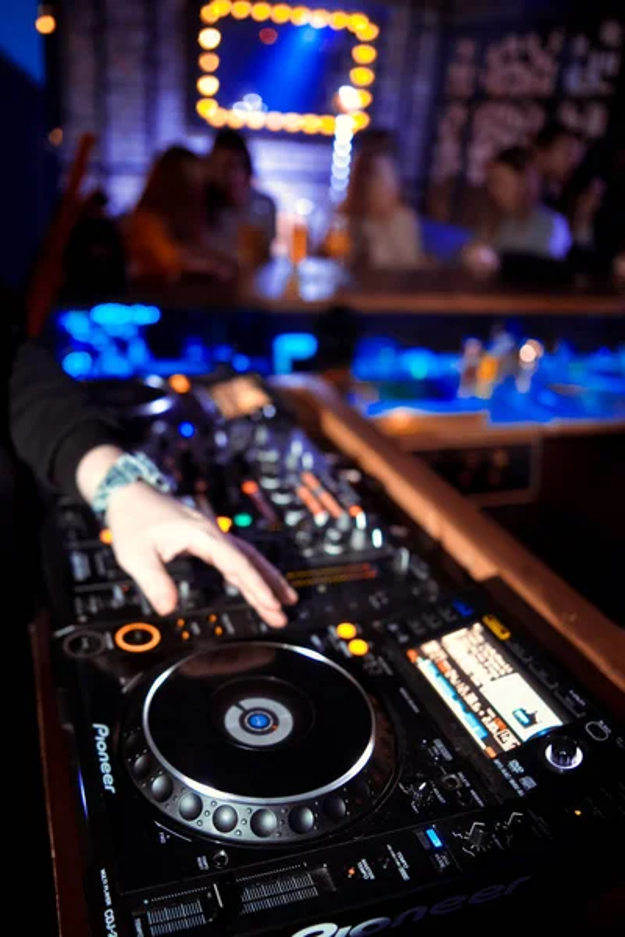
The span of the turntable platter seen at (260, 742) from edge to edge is 19.8 centimetres.
